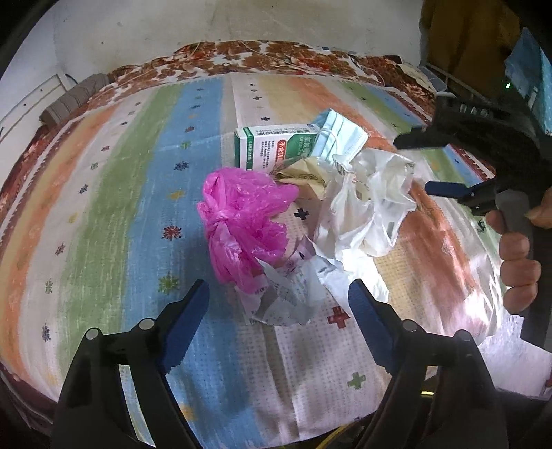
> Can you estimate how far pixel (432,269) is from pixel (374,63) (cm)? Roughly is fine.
Around 110 centimetres, point to point.
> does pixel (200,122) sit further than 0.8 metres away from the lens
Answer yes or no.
No
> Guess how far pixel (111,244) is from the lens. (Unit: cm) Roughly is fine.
Pixel (111,244) sits about 19 centimetres away.
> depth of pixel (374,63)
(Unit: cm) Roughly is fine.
The camera is 76 centimetres from pixel (374,63).
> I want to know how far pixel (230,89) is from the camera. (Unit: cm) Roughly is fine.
Roughly 46 centimetres from the viewpoint.
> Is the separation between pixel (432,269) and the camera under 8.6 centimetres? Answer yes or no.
No
